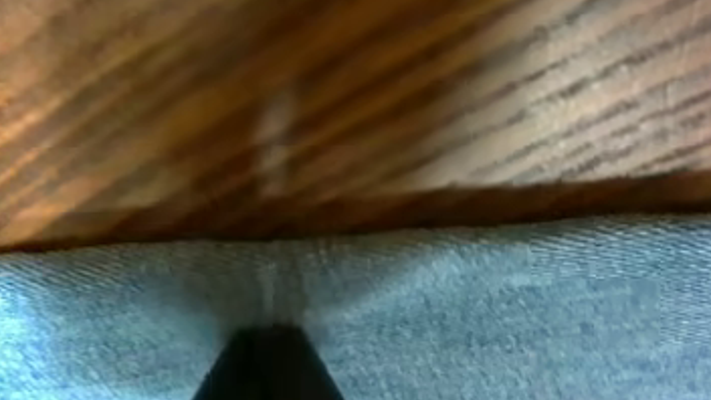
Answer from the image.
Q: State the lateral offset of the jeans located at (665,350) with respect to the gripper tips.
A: right by 5.3 centimetres
